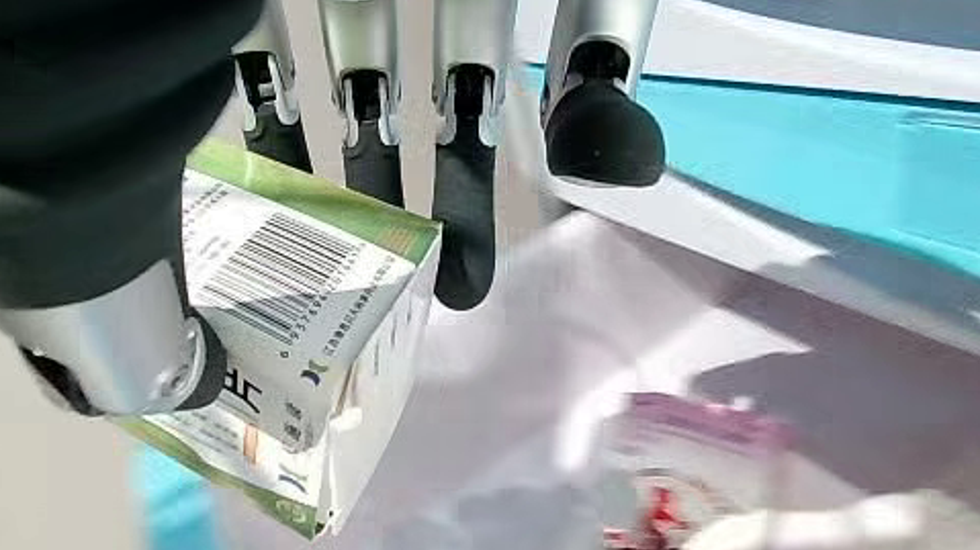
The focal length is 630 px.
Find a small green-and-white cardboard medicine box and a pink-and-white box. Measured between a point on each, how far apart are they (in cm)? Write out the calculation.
Small green-and-white cardboard medicine box: pixel (309, 275), depth: about 10.8 cm
Pink-and-white box: pixel (670, 540), depth: about 27.4 cm
Difference across the image: about 17.0 cm
Depth difference = 27.4 - 10.8 = 16.6 cm
Distance = sqrt(difference across the image^2 + depth difference^2) = sqrt(17.0^2 + 16.6^2) = 23.8 cm
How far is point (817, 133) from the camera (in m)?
0.205
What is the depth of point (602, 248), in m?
0.368
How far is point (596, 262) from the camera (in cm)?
37.0
